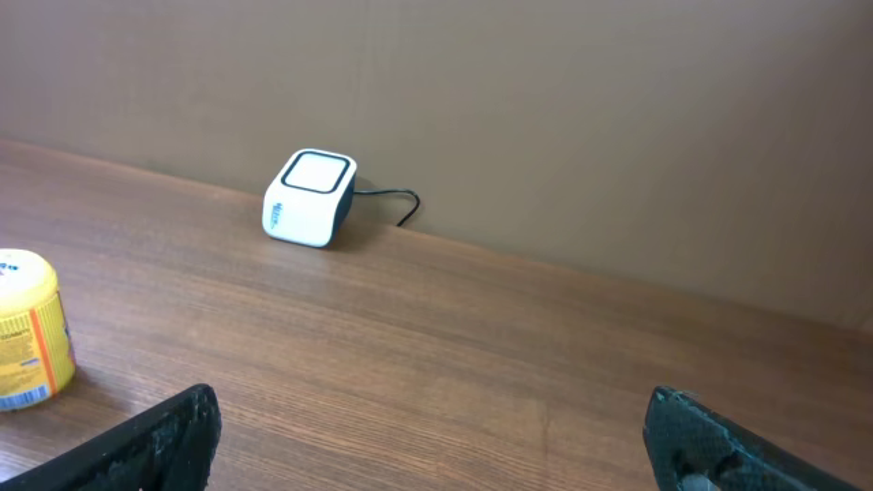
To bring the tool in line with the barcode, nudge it left.
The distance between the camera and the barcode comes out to 278 millimeters.
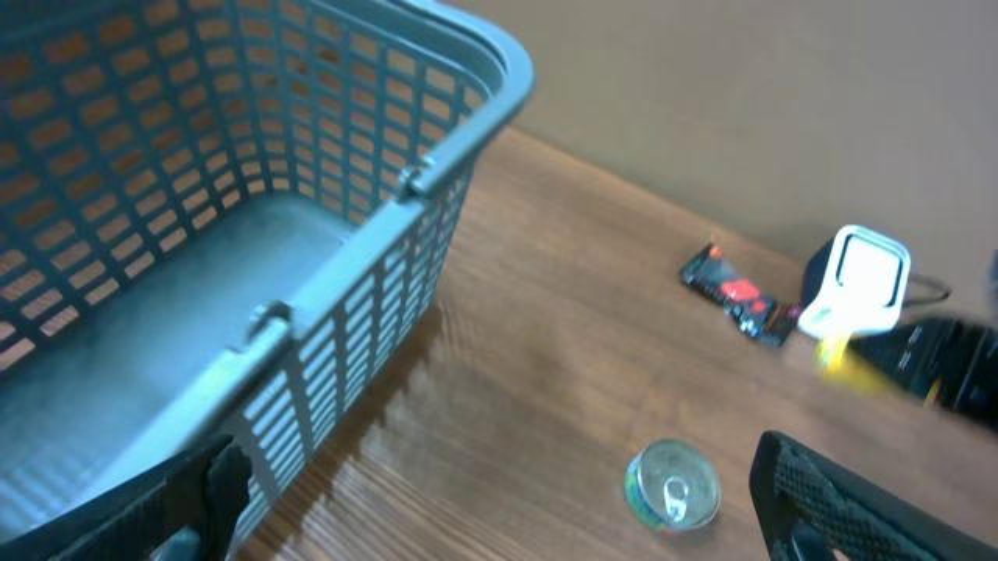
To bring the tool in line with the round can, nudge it right.
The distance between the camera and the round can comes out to 435 millimeters.
